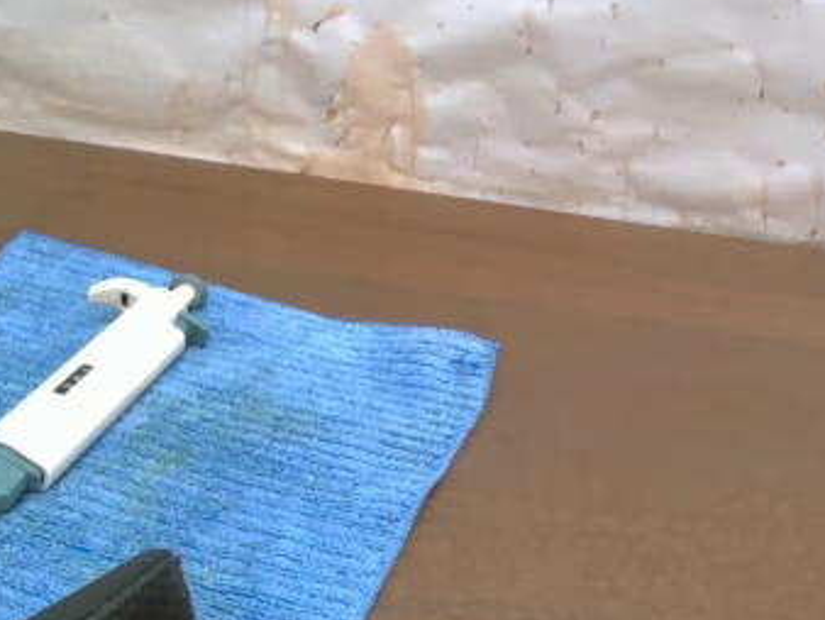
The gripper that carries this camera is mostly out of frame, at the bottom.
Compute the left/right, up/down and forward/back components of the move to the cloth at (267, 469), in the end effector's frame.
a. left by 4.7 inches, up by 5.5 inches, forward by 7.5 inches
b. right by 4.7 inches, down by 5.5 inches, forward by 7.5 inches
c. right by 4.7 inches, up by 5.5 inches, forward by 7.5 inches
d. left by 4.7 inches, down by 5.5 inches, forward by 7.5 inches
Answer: d
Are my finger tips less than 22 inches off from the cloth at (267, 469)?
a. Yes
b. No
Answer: a
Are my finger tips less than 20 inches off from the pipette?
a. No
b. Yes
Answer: b
